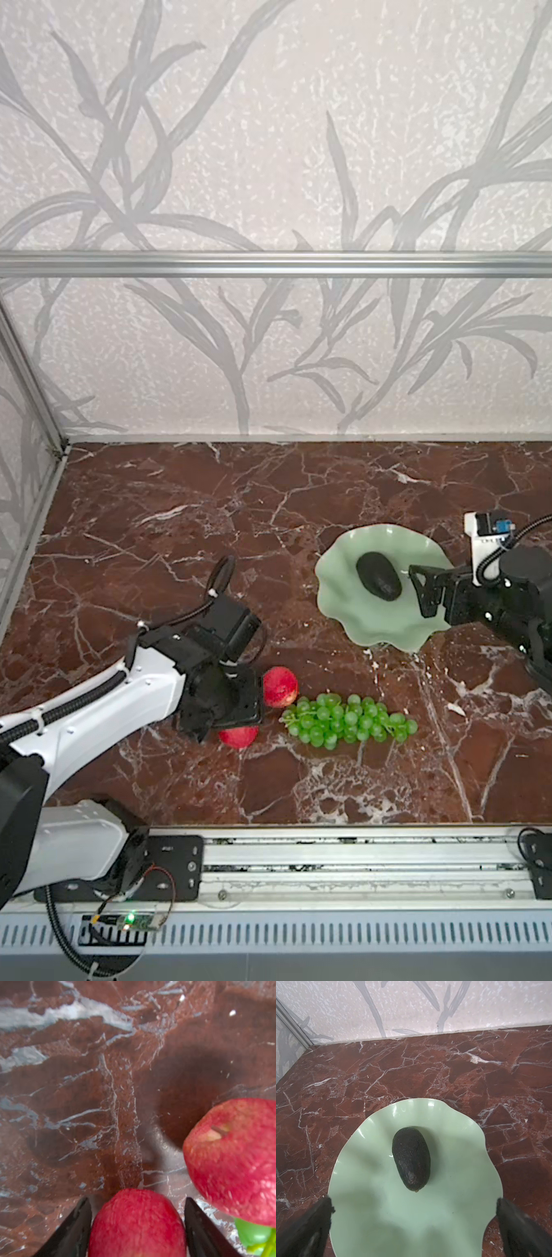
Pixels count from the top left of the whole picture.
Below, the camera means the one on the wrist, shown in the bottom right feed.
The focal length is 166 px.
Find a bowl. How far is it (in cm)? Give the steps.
Pixel: (376, 1217)
Endpoints: (331, 1177), (499, 1177)
Size in the image = 499 - 331 = 168 px
Actual size ≈ 22.8 cm
Distance from the camera = focal length * actual size / size in the image = 166 * 22.8 / 168 = 22.5 cm
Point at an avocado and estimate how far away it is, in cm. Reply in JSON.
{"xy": [411, 1161], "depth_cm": 23.2}
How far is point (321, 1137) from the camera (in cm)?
38.8
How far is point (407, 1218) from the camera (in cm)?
24.1
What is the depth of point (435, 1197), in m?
0.24
